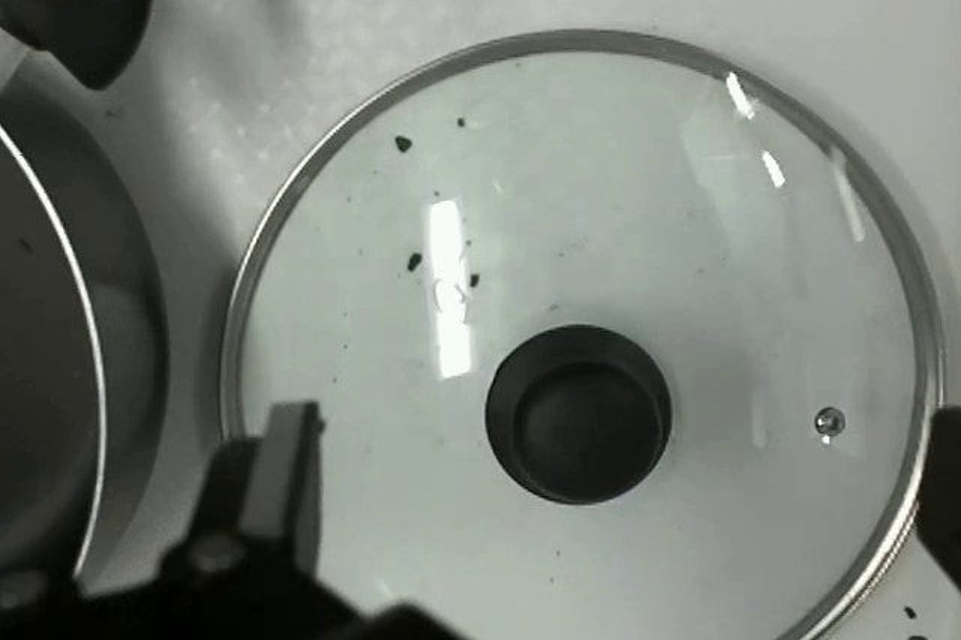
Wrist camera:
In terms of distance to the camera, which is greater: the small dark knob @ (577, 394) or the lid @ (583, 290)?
The lid.
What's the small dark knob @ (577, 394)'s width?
About 56 mm.
